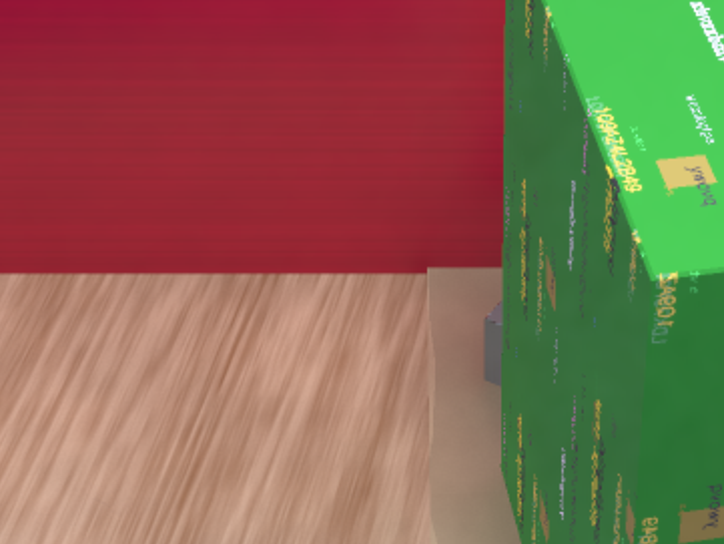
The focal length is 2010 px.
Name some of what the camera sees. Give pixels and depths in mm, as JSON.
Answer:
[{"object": "box", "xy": [688, 316], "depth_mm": 419}]

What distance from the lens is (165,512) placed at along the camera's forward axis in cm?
66.1

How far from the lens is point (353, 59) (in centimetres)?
69.0

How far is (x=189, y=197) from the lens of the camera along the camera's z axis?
2.401 feet

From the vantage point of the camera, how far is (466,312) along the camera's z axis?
727mm

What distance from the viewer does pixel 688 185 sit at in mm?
435

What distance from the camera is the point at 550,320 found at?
1.762 feet

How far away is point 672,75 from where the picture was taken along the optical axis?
46.8 cm

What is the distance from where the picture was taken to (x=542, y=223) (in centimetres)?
53.2
